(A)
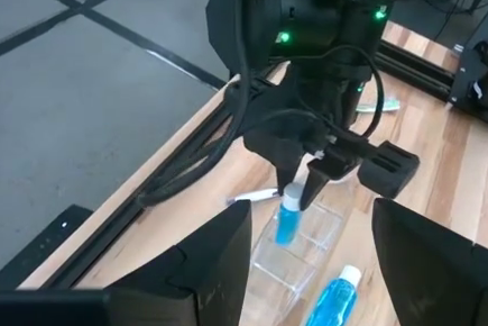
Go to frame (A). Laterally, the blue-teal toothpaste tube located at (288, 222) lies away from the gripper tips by 0.3in left.
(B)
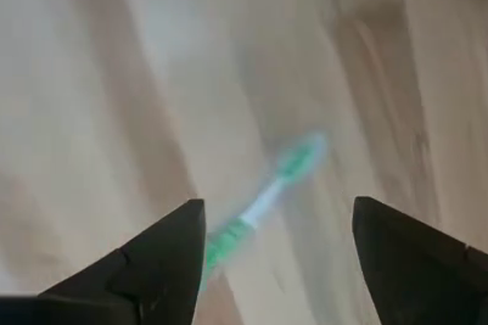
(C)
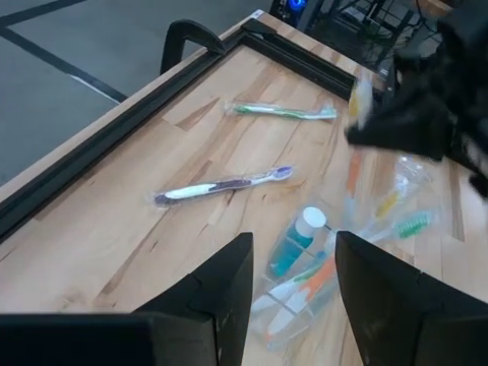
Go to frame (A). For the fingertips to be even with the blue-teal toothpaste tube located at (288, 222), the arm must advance 9.4in.
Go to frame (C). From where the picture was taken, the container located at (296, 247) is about 12.3in away.
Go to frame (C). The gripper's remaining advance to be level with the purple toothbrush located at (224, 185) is 11.2in.
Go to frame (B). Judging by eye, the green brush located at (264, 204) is 8.9in from the camera.
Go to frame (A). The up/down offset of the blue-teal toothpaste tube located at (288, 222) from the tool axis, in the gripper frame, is 5.8in down.
